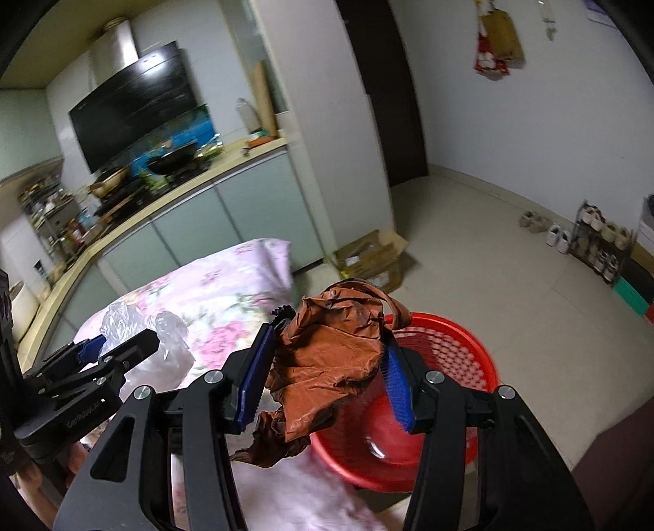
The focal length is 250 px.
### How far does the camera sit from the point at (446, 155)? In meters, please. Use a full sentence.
The point at (446, 155) sits 1.861 m from the camera.

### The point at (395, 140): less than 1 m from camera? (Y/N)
N.

